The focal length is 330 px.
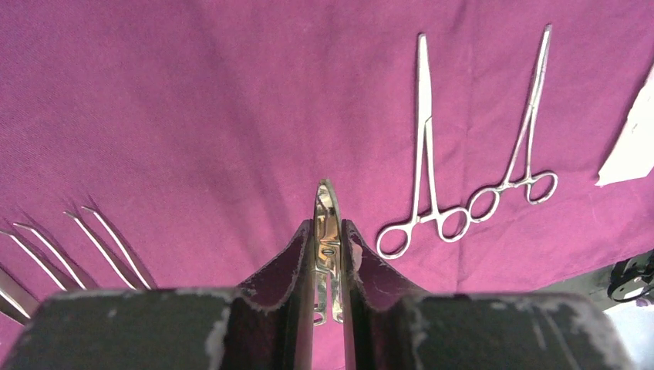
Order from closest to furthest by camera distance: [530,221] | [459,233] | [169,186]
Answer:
[169,186]
[459,233]
[530,221]

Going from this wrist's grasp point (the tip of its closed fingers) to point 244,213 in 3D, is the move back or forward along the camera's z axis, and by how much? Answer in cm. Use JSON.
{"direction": "forward", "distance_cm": 3.0}

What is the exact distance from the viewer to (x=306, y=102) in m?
0.16

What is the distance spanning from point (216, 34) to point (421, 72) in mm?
96

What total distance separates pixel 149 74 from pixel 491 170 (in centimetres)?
19.8

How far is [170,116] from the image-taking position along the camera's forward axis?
14.3cm

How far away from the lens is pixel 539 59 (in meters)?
0.18

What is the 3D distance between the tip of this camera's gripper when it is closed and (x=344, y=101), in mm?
62

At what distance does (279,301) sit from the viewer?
0.06 m

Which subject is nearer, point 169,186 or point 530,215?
point 169,186

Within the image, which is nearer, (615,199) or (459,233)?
(459,233)

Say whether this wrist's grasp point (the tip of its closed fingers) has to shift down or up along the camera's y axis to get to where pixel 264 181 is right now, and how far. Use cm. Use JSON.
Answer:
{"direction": "up", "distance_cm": 2.1}

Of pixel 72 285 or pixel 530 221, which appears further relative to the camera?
pixel 530 221

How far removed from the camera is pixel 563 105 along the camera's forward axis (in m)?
0.20

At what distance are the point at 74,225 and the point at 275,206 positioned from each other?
95mm

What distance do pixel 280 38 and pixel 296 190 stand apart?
77mm

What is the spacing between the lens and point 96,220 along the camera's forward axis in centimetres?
15.7

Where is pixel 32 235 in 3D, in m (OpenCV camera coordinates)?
(-0.138, 0.023, 0.152)

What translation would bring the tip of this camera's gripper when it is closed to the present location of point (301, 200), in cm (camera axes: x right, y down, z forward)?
(-1.5, -1.1, 3.5)

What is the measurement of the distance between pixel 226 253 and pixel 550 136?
21.5 cm

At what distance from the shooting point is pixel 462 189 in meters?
0.22

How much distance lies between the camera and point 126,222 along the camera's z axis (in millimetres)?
162

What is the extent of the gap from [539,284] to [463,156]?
7.56 inches

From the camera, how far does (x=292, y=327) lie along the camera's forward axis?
0.06 m

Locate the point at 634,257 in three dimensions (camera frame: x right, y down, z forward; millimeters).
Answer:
(302, 72, 330)

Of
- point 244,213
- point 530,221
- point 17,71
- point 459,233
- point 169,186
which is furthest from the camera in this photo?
point 530,221

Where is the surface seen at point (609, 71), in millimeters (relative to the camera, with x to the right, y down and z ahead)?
(168, -70, 200)
